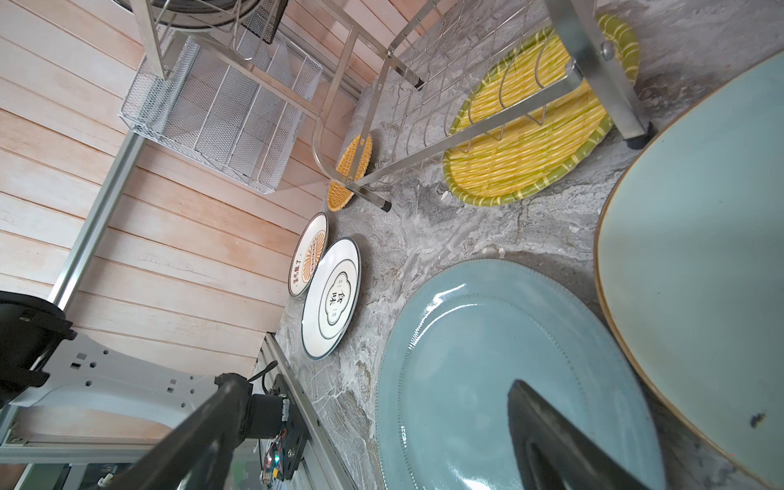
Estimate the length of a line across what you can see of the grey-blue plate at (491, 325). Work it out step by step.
Actual size ~ 21.2 cm
Opposite edges: (379, 374), (633, 374)
Apparent size = 633 - 379 = 254 px
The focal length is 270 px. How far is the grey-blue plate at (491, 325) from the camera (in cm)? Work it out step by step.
Distance = focal length * actual size / apparent size = 270 * 21.2 / 254 = 22.5 cm
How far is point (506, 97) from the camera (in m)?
0.299
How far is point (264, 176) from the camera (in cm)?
66.0
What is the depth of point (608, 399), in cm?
14.8
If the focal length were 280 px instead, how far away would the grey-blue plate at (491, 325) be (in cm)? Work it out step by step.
Distance = focal length * actual size / apparent size = 280 * 21.2 / 254 = 23.4 cm
